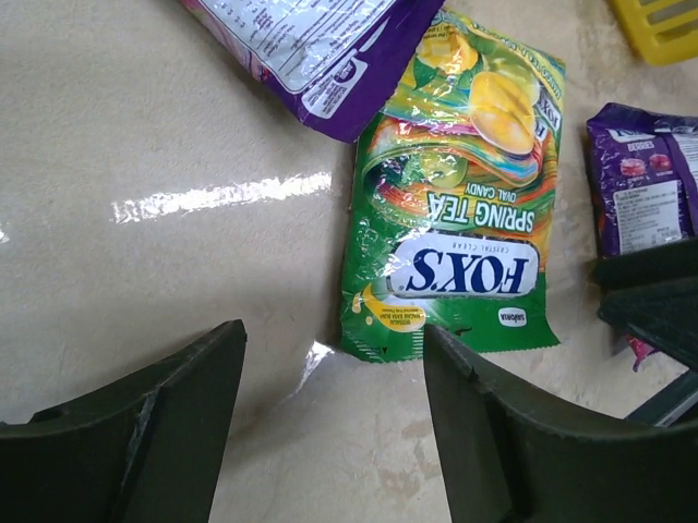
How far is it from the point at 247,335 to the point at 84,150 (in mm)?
85

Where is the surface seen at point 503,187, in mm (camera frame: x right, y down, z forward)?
(69, -36, 198)

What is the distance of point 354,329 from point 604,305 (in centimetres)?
10.9

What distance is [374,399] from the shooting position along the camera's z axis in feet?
0.63

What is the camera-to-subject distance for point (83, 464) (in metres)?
0.06

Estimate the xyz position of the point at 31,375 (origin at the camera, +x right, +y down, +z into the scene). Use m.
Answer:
(-0.102, 0.035, 0.132)

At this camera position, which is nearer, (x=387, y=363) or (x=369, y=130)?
(x=369, y=130)

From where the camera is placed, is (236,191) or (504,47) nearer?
(236,191)

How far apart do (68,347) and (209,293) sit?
0.05 m

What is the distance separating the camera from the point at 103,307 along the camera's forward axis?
0.14 metres

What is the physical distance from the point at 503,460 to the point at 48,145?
15.8cm

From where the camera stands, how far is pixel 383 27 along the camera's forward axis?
0.515 feet

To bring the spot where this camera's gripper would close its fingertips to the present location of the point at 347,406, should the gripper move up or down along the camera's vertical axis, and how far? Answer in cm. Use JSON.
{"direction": "down", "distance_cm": 3.8}

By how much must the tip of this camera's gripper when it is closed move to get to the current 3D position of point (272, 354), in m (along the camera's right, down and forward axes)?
(-0.025, 0.012, 0.022)

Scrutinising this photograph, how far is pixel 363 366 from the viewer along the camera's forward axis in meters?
0.19

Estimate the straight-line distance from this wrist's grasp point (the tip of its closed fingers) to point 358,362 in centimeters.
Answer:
4.6

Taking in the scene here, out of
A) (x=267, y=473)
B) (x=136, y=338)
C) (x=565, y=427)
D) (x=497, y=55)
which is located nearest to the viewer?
(x=565, y=427)

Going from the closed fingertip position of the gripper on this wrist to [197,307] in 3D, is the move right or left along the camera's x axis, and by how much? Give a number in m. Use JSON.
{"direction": "left", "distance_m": 0.050}

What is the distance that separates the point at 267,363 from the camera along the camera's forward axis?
0.17m

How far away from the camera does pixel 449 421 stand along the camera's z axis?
0.11 m

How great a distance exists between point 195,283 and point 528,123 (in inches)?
6.58

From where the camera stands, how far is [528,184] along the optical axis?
0.685ft

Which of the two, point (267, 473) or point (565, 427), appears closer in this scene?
point (565, 427)

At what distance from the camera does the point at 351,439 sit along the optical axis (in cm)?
18.6

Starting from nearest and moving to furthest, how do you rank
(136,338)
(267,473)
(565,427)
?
(565,427)
(136,338)
(267,473)

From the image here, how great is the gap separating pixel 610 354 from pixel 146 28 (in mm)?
314

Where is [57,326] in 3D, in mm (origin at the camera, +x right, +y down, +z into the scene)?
(-97, 20, 136)
